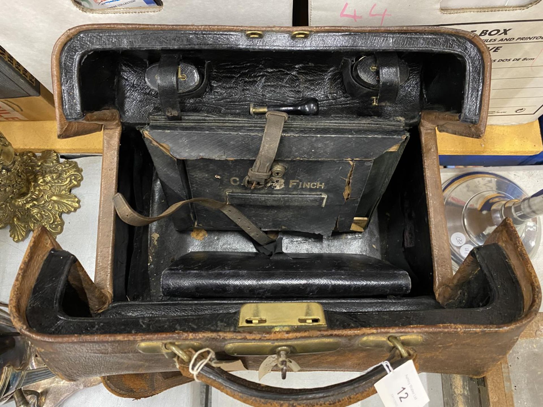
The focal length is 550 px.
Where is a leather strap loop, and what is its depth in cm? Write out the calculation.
Location: (209, 203)
Edge pixels: (114, 204), (273, 239)
Apparent size = √((273 - 114)² + (239 - 204)²) = 163 px
Physical size ≈ 16.7 cm
Distance = focal length · physical size / apparent size = 550 · 16.7 / 163 = 56.3 cm
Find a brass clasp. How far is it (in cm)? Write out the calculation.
Location: (282, 316)
Edge pixels: (240, 316), (325, 317)
Apparent size = √((325 - 240)² + (317 - 316)²) = 85 px
Physical size ≈ 6.7 cm
Distance = focal length · physical size / apparent size = 550 · 6.7 / 85 = 43.4 cm
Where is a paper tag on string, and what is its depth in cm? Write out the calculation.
Location: (273, 363)
Edge pixels: (258, 368), (297, 363)
Apparent size = √((297 - 258)² + (368 - 363)²) = 39 px
Physical size ≈ 3.1 cm
Distance = focal length · physical size / apparent size = 550 · 3.1 / 39 = 43.7 cm
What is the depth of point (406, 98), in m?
0.560
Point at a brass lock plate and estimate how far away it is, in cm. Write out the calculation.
Location: (283, 344)
Edge pixels: (224, 350), (340, 343)
Apparent size = √((340 - 224)² + (350 - 343)²) = 116 px
Physical size ≈ 9.0 cm
Distance = focal length · physical size / apparent size = 550 · 9.0 / 116 = 42.7 cm
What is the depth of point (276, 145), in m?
0.494
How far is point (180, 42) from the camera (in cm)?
47.1
